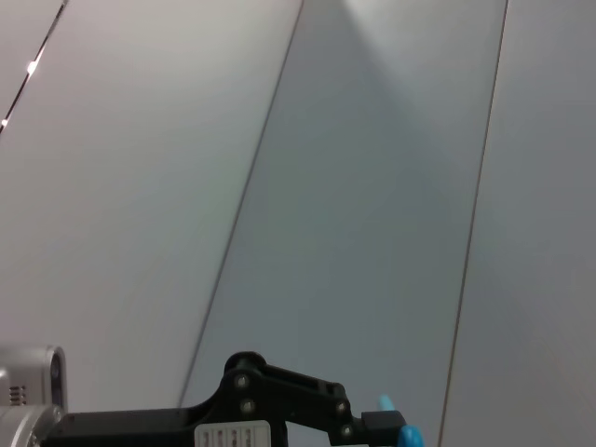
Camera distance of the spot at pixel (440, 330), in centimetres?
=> Somewhere near 60.1 centimetres.
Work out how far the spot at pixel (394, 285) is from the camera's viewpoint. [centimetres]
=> Close to 66.2 centimetres.
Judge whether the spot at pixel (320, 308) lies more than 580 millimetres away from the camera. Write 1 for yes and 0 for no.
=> 1
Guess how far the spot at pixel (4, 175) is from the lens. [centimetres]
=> Roughly 68.9 centimetres from the viewpoint.
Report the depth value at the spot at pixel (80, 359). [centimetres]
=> Roughly 74.4 centimetres from the viewpoint.
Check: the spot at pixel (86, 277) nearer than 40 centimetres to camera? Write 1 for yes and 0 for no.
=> 0
